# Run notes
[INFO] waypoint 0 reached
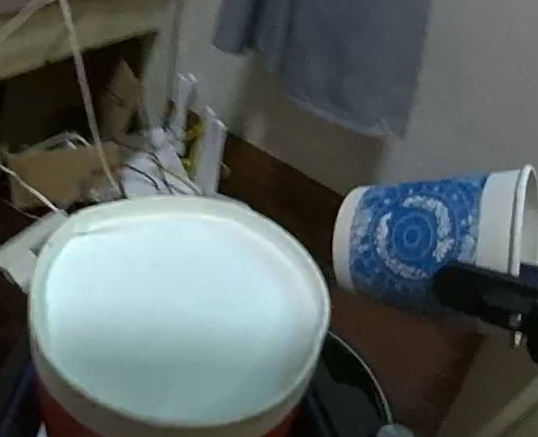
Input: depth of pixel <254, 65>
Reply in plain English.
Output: It's about 884 mm away.
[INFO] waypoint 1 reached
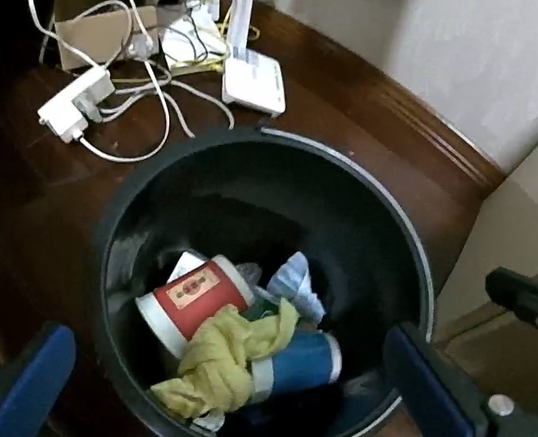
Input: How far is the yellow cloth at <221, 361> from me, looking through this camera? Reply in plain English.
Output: About 237 mm from the camera.
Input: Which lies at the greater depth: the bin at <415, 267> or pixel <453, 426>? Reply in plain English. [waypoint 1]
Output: The bin at <415, 267> is more distant.
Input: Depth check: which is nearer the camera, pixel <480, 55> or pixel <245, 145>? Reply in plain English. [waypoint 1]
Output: Pixel <245, 145>, I think.
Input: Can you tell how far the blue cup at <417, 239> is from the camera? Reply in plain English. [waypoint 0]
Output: The camera is 190 mm from the blue cup at <417, 239>.
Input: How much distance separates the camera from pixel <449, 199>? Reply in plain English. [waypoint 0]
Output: Roughly 186 mm.
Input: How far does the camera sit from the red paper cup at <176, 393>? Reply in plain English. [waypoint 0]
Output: I'd estimate 69 mm.
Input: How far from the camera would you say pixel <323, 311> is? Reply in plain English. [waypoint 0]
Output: About 87 mm from the camera.
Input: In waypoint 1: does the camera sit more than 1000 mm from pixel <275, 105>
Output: no
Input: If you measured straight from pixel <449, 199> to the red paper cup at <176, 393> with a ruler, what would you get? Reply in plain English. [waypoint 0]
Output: Just about 149 mm.
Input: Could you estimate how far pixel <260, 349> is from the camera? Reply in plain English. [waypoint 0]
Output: Maybe 78 mm.
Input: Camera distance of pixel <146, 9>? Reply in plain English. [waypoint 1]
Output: Its depth is about 590 mm.
